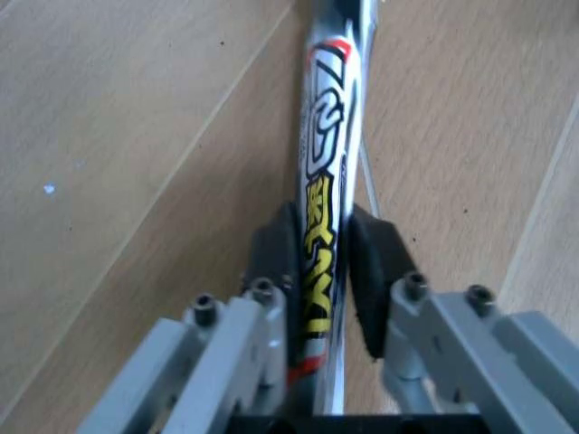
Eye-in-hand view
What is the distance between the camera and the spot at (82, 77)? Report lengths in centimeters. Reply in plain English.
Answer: The estimated depth of the spot at (82, 77) from the camera is 15.6 cm.
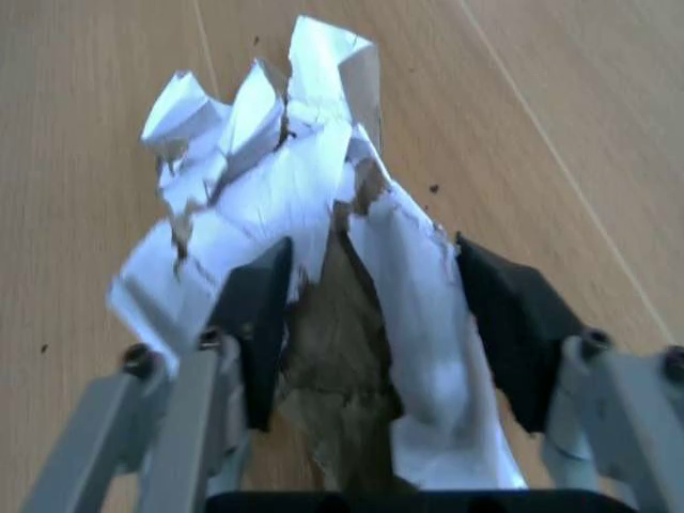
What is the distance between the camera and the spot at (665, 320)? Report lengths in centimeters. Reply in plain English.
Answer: The estimated depth of the spot at (665, 320) from the camera is 13.9 cm.
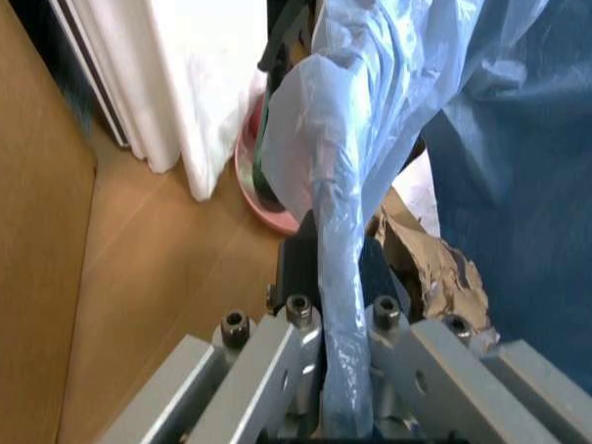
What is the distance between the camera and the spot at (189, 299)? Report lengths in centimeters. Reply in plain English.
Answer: The estimated depth of the spot at (189, 299) from the camera is 43.2 cm.
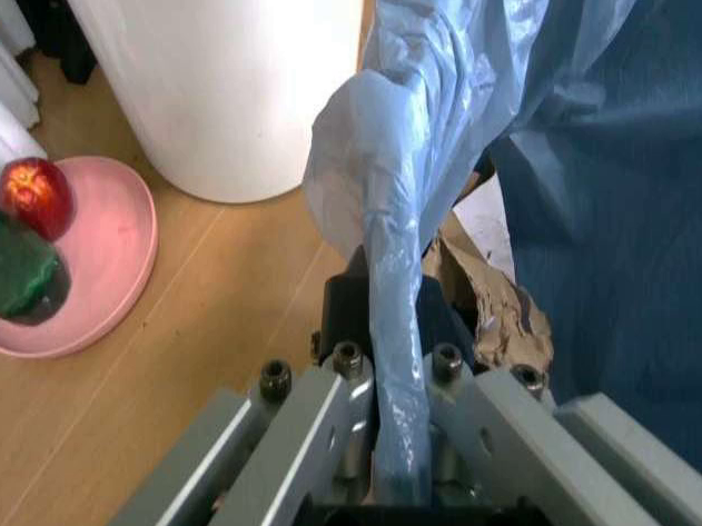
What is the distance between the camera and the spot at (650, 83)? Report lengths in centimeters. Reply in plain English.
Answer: The estimated depth of the spot at (650, 83) from the camera is 16.1 cm.
